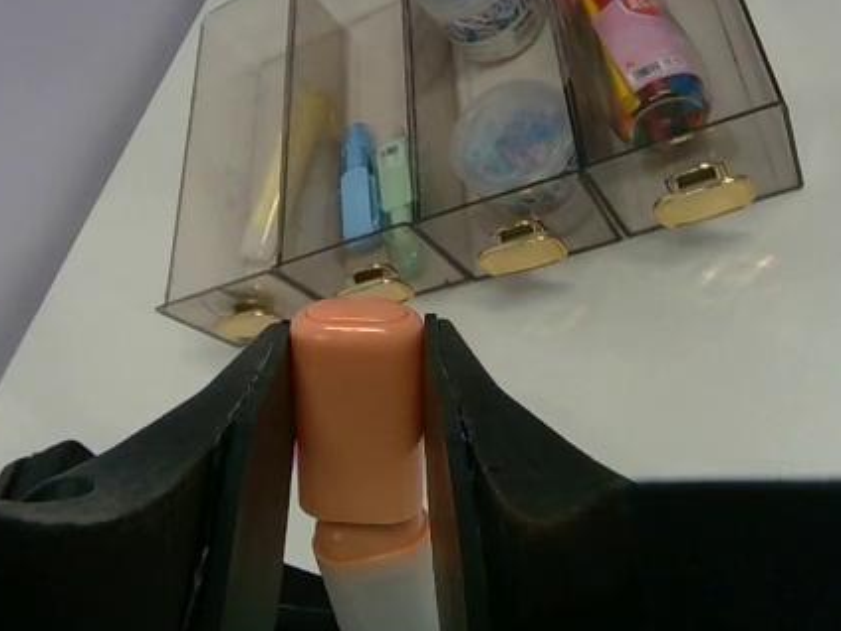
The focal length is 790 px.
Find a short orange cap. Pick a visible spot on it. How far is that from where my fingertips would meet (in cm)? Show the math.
Where the fingertips would meet: at (361, 343), depth ≈ 14.9 cm
Short orange cap: at (356, 346), depth ≈ 13.1 cm
Forward = object depth − fingertip depth = 13.1 − 14.9 = -1.8 cm
Right of the fingertips ≈ 0.0 cm
Down from the fingertips ≈ -0.2 cm
Total distance = √(forward² + right² + down²) = √((-1.8)² + 0.0² + (-0.2)²) = 1.8 cm
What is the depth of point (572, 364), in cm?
35.4
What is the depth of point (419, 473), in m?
0.144
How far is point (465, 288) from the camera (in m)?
0.402
